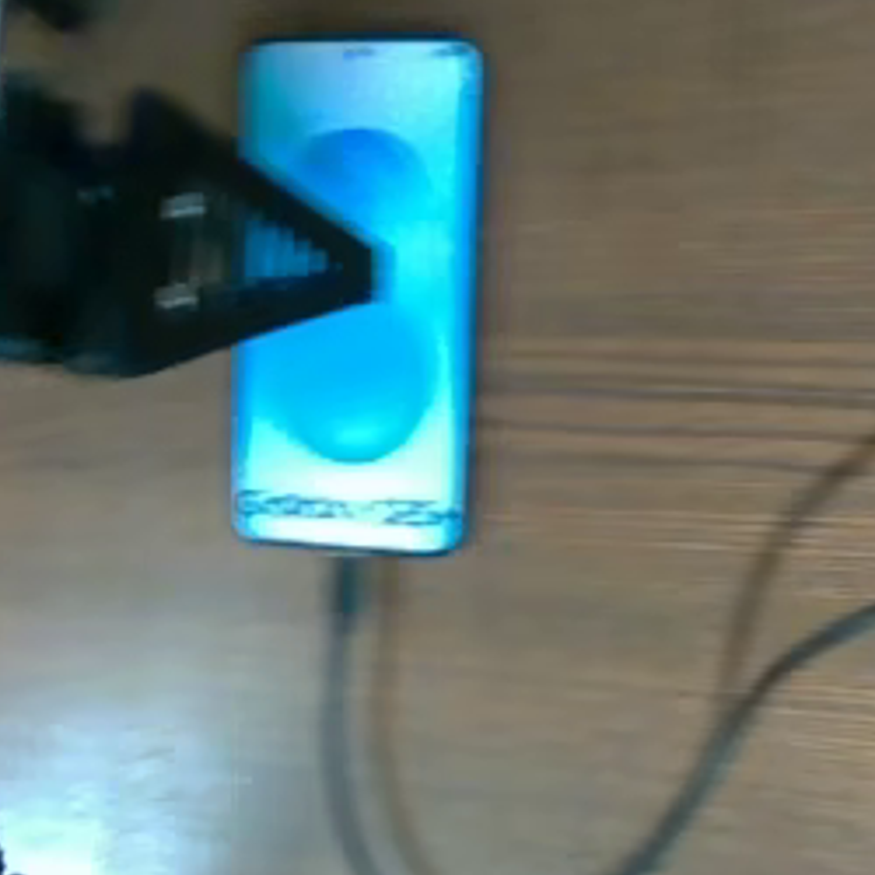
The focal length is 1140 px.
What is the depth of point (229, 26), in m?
0.383
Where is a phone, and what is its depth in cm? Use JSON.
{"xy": [362, 106], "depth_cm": 35.2}
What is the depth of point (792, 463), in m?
0.326
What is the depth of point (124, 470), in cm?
40.9
